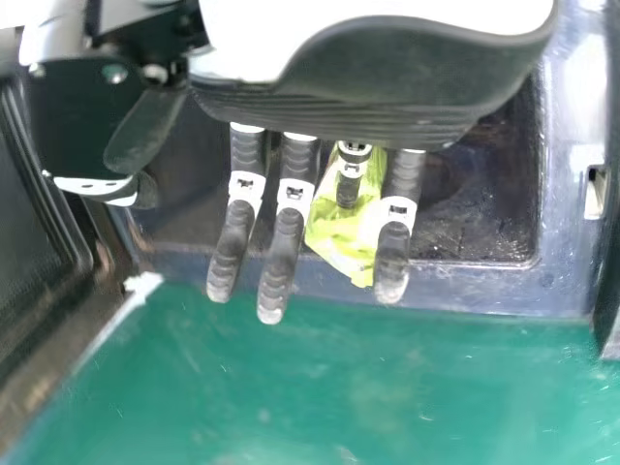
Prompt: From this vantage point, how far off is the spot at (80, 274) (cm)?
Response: Looks like 24.4 cm.

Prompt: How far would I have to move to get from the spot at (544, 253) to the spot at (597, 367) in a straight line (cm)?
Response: I get 7.2 cm.

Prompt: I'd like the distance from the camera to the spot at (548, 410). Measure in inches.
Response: Looks like 5.2 in.

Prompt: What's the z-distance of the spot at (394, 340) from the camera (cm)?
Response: I'd say 19.9 cm.

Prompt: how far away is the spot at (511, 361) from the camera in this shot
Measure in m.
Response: The spot at (511, 361) sits about 0.164 m away.

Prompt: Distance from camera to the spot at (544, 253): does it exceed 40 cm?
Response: no

